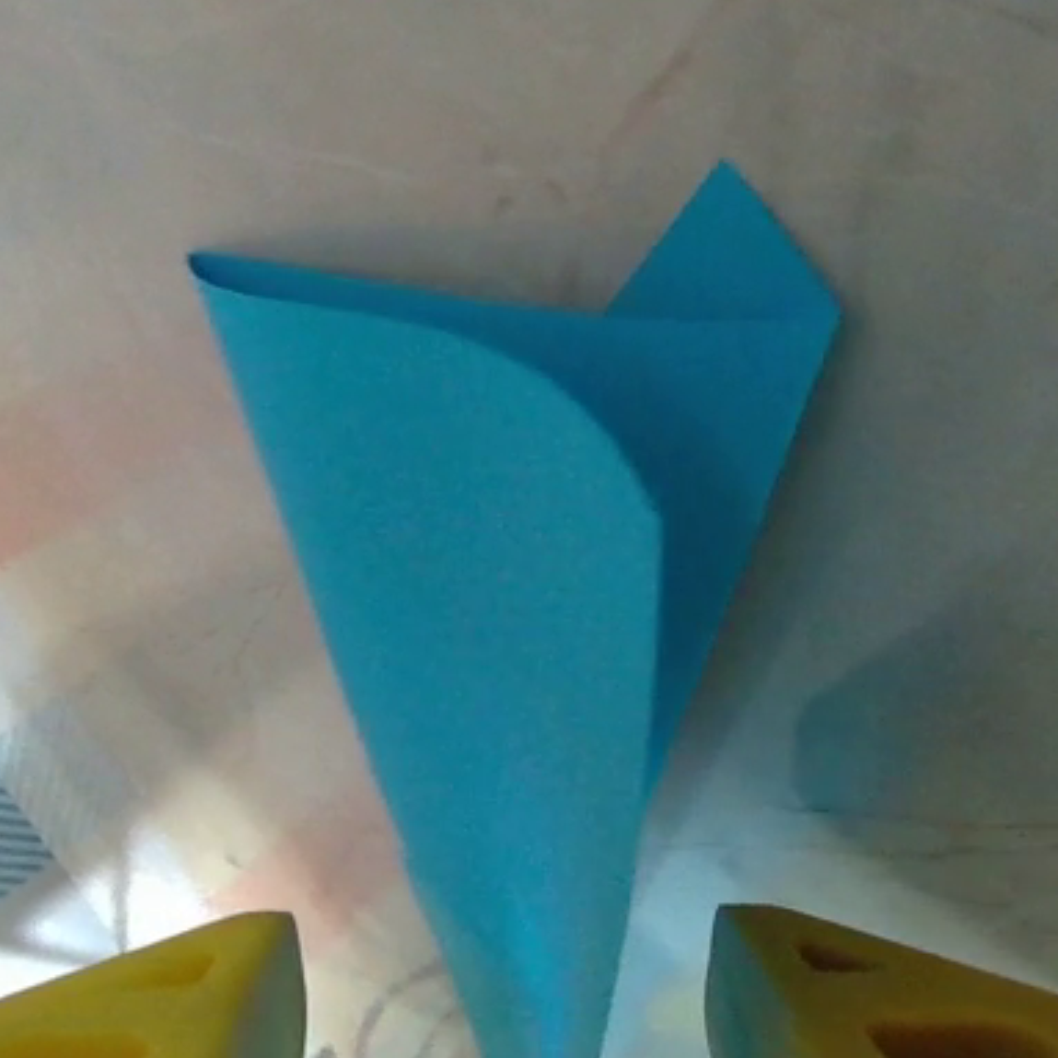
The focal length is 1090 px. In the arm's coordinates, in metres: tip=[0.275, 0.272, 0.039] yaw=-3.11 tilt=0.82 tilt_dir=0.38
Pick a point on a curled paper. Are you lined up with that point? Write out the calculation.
Curled paper: pixel (498, 587)
Where the gripper would land if lowered straight down: (685, 794)
Gap right in the image: about -0.020 m
Gap up in the image: about 0.017 m
Image right, in the arm's axes = (cos(yaw), sin(yaw)) = (cos(-3.11), sin(-3.11)) = (-1.000, -0.032)
Image up, in the arm's axes = (-sin(yaw), cos(yaw)) = (0.032, -1.000)
Move = gap right * image right + gap up * image up = -0.020 * (-1.000, -0.032) + 0.017 * (0.032, -1.000) = (0.021, -0.016) m
Goal = tip + move = (0.275, 0.272) + (0.021, -0.016) = (0.296, 0.256) m
Length of the move = sqrt(0.021^2 + (-0.016)^2) = 0.026 m
Lined up (within 0.02 m)? 0.026 >= 0.02, so no
